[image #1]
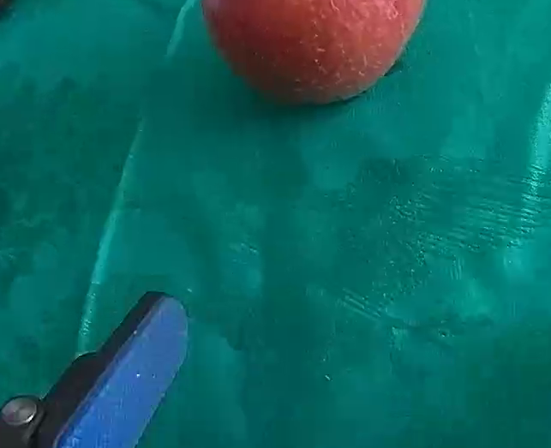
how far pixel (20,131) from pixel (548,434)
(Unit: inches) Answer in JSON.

{"estimate_in": 8.7}

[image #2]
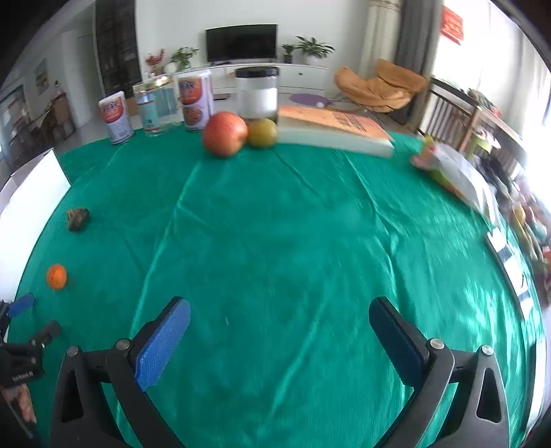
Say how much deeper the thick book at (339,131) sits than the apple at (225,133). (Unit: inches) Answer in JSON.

{"estimate_in": 2.2}

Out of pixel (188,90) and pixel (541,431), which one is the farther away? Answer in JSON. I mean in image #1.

{"estimate": "pixel (188,90)"}

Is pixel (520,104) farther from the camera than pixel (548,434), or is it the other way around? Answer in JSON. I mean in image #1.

{"estimate": "pixel (520,104)"}

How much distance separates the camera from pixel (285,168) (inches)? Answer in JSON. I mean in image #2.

{"estimate_in": 11.0}

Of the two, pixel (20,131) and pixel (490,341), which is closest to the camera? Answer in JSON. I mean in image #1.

{"estimate": "pixel (490,341)"}

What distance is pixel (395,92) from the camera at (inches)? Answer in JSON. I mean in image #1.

{"estimate_in": 6.0}

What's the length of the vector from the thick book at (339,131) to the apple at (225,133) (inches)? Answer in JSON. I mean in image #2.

{"estimate_in": 7.3}

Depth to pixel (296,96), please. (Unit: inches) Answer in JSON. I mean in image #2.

{"estimate_in": 81.1}

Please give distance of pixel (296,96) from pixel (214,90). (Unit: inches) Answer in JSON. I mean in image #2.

{"estimate_in": 38.9}

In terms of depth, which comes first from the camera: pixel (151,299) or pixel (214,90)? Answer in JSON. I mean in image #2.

{"estimate": "pixel (151,299)"}

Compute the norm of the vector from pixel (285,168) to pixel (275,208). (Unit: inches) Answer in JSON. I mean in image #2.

{"estimate_in": 3.2}

